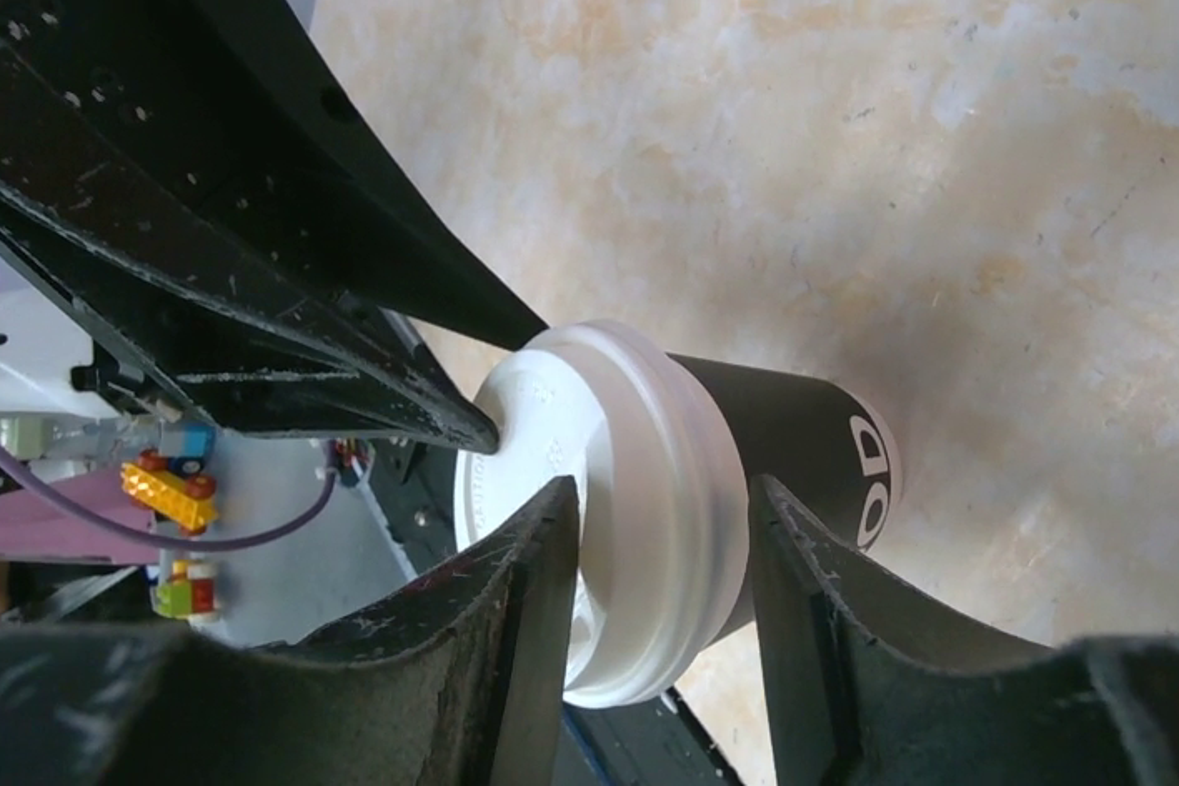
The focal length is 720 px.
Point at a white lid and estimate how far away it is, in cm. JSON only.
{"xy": [608, 418], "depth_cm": 15.1}
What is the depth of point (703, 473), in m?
0.15
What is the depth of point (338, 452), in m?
0.53
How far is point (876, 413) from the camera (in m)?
0.24
